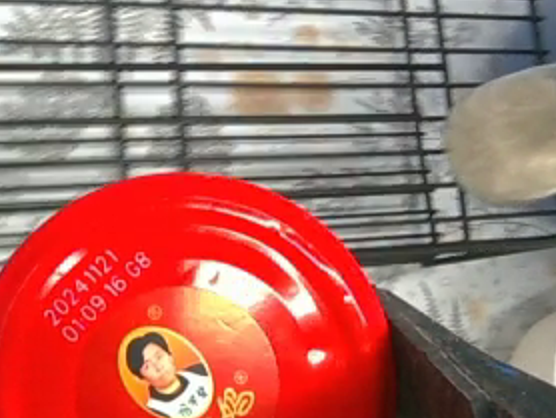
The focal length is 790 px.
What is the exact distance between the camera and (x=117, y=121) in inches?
19.08

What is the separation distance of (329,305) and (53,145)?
381mm

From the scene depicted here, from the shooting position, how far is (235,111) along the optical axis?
1.707ft

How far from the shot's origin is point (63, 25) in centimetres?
48.0

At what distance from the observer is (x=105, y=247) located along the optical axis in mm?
113

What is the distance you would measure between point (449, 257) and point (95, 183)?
0.824ft

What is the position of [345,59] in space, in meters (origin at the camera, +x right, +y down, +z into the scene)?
(0.046, -0.105, 0.559)

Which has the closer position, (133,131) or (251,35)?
(133,131)

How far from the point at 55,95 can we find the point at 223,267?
387 millimetres

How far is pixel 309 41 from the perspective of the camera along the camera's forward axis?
0.550 m

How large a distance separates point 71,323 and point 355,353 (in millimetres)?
43

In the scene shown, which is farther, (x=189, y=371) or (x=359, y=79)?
(x=359, y=79)

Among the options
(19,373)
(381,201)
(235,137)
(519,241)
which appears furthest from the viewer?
(381,201)

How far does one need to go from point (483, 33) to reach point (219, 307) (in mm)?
539

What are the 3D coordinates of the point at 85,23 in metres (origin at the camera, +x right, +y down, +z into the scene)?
(-0.122, -0.118, 0.486)

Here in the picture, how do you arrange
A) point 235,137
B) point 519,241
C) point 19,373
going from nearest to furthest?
1. point 19,373
2. point 519,241
3. point 235,137

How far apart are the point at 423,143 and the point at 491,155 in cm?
19.6

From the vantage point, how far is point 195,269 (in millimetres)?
116

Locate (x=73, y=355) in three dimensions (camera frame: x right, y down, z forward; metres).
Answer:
(-0.030, 0.021, 0.111)

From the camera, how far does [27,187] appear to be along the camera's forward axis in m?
0.458

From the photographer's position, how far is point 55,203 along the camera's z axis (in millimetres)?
463

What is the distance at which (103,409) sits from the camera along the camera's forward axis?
0.111 meters
